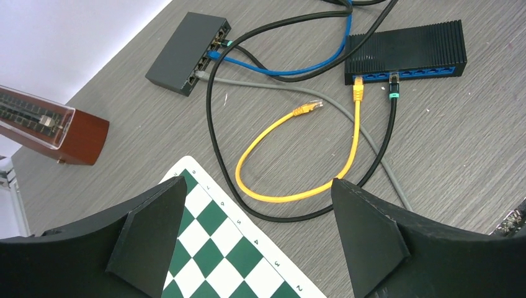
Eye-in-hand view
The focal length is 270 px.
Seen from the camera, the yellow plug located at (307, 108) lies at a depth of 37.6 cm.
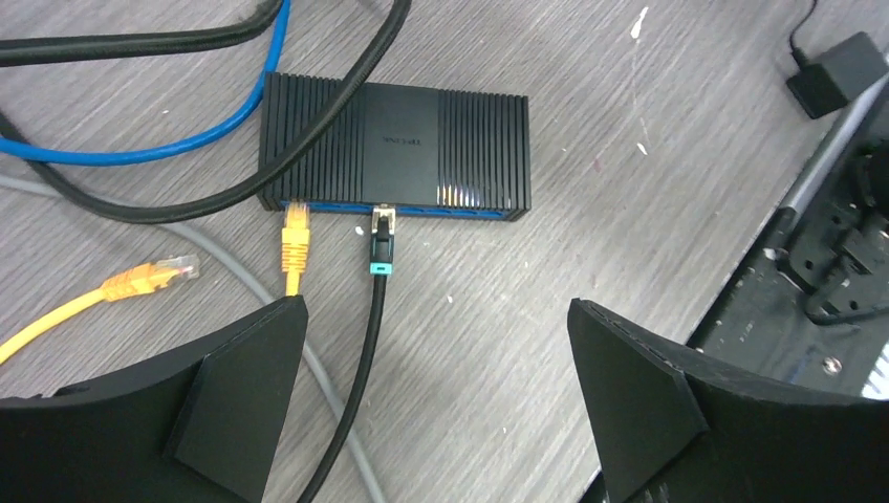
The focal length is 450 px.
Seen from the camera, the yellow plug located at (295, 233) lies at a depth of 22.6 cm.
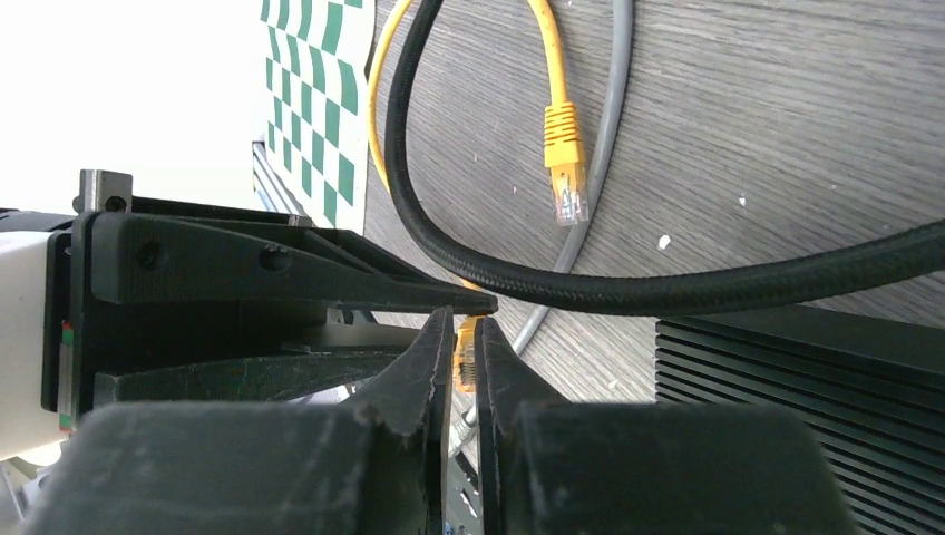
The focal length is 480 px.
Seen from the camera, the yellow plug located at (565, 161) lies at a depth of 17.6 cm.
